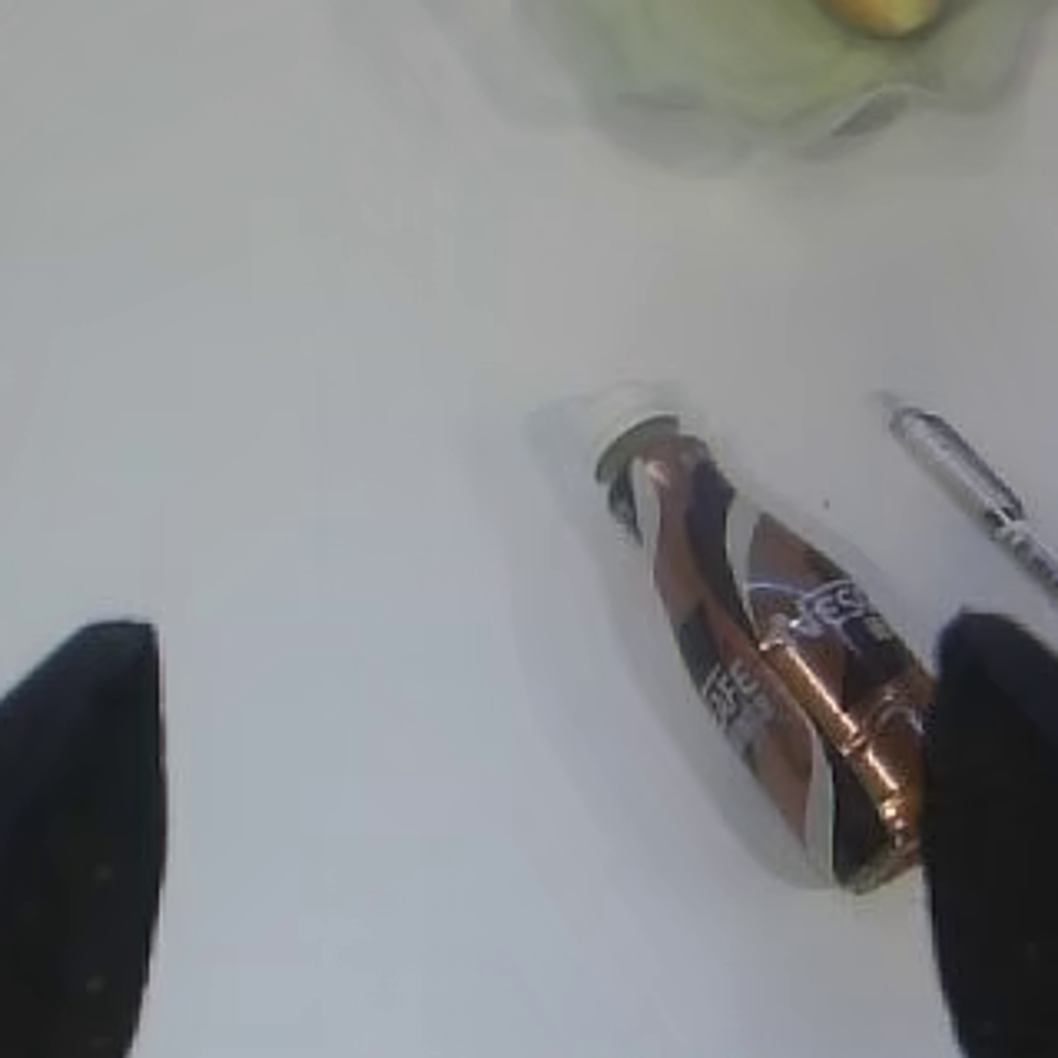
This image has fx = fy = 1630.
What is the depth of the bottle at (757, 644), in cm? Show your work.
Real size ~ 5.5 cm
Endpoints: (697, 687), (851, 577)
Apparent size = sqrt((851 - 697)**2 + (687 - 577)**2) = 189 px
Depth = focal length * real size / apparent size = 1630 * 5.5 / 189 = 47.4 cm
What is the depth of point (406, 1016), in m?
0.47
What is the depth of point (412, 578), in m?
0.53
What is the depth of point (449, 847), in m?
0.49
